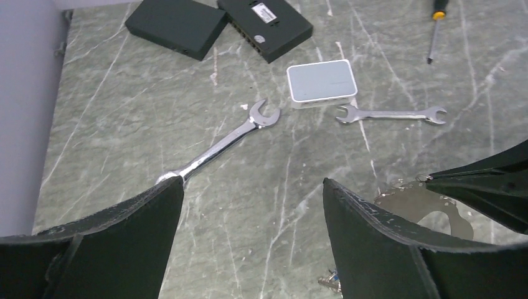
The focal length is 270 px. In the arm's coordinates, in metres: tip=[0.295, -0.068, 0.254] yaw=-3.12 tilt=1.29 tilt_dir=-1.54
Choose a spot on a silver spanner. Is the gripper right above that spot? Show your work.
Silver spanner: at (356, 114)
Spot straight below the gripper: (261, 232)
Error right in the picture ~ 0.148 m
Error up in the picture ~ 0.179 m
Picture right, in the arm's axes = (cos(yaw), sin(yaw)) = (cos(-3.12), sin(-3.12)) = (-1.000, -0.022)
Picture up, in the arm's axes = (-sin(yaw), cos(yaw)) = (0.022, -1.000)
Move = error right * picture right + error up * picture up = 0.148 * (-1.000, -0.022) + 0.179 * (0.022, -1.000) = (-0.144, -0.182) m
Target = tip + move = (0.295, -0.068) + (-0.144, -0.182) = (0.151, -0.250) m
Length of the move = sqrt((-0.144)**2 + (-0.182)**2) = 0.232 m
Lined up (within 0.02 m)? 0.232 >= 0.02, so no
